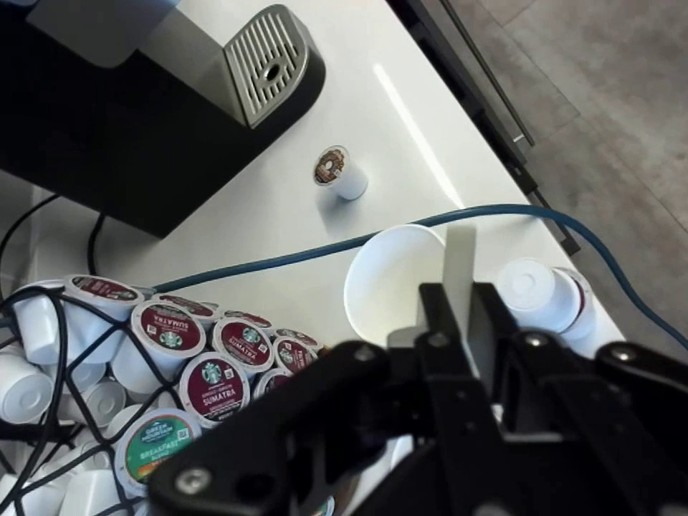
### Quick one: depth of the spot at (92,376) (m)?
0.349 m.

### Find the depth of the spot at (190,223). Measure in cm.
76.1 cm.

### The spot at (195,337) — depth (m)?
0.355 m.

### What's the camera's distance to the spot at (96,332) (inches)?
12.9 in.

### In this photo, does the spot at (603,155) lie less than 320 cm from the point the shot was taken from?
Yes.

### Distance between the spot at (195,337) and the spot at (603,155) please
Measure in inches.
51.0 in.

